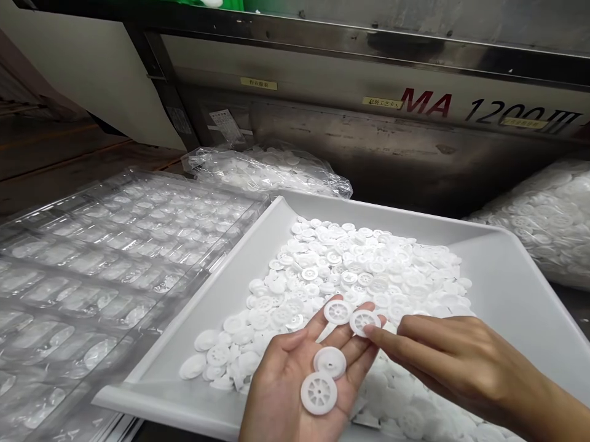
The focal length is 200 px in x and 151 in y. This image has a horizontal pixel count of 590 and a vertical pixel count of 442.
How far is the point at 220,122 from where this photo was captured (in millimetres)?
489

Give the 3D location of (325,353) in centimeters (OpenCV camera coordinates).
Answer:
(2.6, 15.1, 16.7)

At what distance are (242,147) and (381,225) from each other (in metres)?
0.421

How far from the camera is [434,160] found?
42.5 centimetres

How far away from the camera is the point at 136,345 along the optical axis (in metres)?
0.252

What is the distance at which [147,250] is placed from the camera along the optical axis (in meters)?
0.345

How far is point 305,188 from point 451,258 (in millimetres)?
355

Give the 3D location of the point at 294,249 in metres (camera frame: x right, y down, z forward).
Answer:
(0.001, 0.072, 0.381)

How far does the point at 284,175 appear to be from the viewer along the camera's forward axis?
1.311 ft

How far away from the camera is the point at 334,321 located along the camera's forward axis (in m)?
0.185

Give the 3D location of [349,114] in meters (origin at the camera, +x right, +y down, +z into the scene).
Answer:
(0.115, -0.296, 0.399)

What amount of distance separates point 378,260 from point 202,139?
0.580 metres

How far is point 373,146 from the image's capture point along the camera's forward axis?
438 mm

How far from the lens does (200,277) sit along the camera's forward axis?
11.99 inches

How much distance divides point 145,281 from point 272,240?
0.634 feet

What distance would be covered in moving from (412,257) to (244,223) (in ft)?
1.096

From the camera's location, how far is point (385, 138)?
41.4 centimetres

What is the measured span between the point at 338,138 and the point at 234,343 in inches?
20.63
